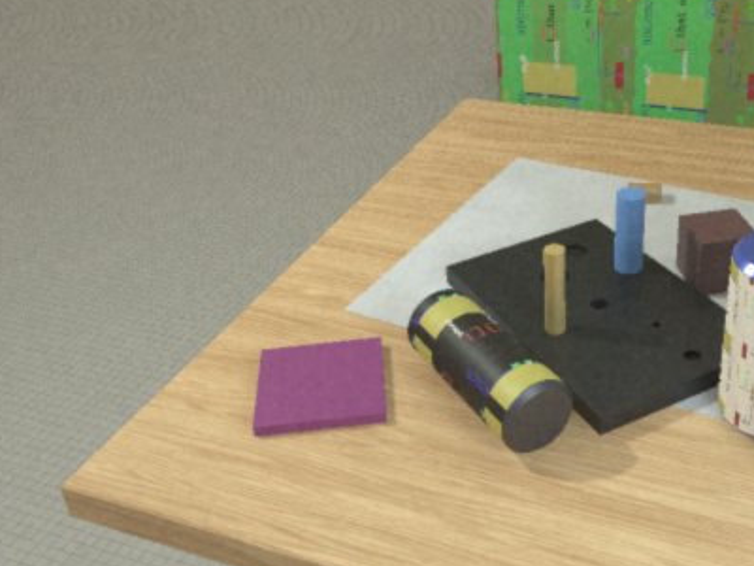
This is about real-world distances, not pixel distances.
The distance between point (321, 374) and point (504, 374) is 15 cm.
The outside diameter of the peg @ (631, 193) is 2 cm.
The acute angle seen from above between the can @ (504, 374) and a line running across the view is 64 degrees.
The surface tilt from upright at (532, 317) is 90 degrees.
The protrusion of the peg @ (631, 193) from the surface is 6 cm.
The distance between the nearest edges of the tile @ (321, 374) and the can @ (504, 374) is 2 cm.
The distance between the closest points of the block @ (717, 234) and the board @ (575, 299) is 1 cm.
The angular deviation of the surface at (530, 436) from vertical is 0 degrees.
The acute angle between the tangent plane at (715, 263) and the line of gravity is 0 degrees.
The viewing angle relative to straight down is 58 degrees.
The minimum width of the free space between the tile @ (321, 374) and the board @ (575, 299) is 8 cm.
